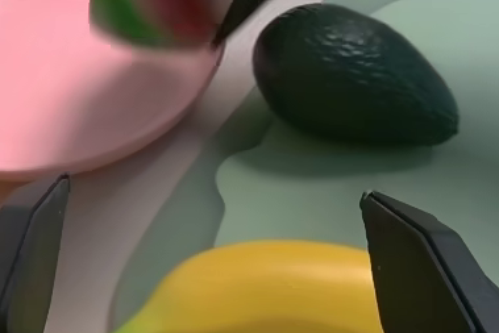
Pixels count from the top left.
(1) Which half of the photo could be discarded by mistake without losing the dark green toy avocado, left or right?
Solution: Left.
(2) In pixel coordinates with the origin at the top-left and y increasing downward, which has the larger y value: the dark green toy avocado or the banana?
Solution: The banana.
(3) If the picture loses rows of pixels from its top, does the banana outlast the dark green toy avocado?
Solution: Yes.
